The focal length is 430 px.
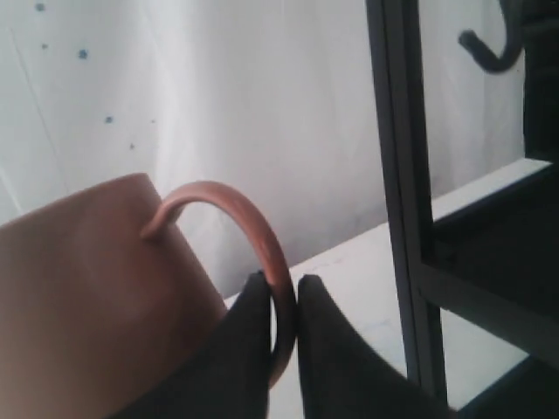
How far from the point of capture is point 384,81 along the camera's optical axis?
19.0 centimetres

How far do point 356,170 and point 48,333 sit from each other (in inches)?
24.77

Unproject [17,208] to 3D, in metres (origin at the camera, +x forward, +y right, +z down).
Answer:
(0.498, -0.299, 0.021)

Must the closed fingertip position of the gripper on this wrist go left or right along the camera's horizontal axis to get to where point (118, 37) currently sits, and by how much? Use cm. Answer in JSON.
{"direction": "left", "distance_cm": 18.4}

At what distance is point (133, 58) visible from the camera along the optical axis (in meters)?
0.509

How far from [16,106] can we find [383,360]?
0.512m

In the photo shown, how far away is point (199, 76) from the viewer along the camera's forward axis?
547mm

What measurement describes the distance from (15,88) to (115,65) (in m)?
0.107

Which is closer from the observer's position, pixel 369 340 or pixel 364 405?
pixel 364 405

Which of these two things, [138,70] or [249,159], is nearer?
[138,70]

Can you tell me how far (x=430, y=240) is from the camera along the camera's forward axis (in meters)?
0.216

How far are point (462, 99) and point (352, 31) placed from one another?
0.267 metres

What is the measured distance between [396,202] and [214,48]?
0.404 meters

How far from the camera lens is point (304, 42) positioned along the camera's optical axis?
0.595m

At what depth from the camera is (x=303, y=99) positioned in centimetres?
62.0

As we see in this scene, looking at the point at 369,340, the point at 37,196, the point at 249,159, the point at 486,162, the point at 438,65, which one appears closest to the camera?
the point at 369,340

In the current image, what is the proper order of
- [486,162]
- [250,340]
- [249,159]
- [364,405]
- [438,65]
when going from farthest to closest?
1. [486,162]
2. [438,65]
3. [249,159]
4. [250,340]
5. [364,405]

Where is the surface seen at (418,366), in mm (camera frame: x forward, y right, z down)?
(250, 81, 102)

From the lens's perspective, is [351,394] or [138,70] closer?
[351,394]

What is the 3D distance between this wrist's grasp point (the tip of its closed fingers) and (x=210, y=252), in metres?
0.515

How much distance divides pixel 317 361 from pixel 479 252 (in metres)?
0.184

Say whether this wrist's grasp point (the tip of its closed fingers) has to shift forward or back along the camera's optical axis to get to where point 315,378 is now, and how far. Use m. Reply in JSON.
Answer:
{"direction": "back", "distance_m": 0.048}

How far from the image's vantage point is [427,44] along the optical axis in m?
0.698

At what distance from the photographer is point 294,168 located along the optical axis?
0.647m

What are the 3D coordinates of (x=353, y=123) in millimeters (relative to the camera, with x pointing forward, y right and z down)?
(671, 118, -104)

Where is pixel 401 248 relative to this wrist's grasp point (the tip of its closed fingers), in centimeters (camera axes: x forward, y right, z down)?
(10.3, 6.2, -0.2)

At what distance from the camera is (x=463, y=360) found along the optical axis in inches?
15.05
